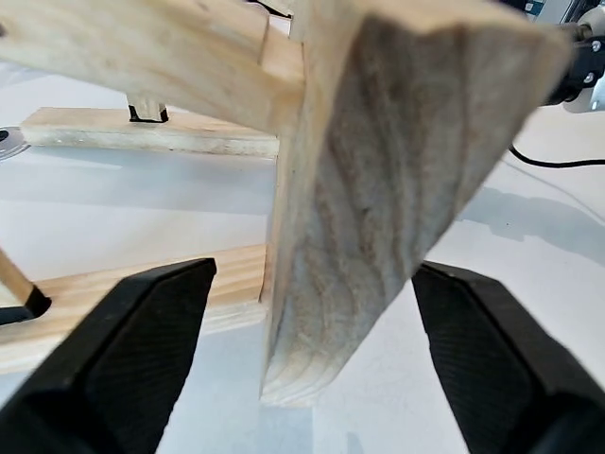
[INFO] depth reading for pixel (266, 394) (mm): 121
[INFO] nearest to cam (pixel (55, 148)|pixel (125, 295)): pixel (125, 295)
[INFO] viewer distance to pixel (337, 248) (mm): 61
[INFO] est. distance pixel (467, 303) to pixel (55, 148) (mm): 350
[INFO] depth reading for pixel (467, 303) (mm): 66
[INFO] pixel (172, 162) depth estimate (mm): 263
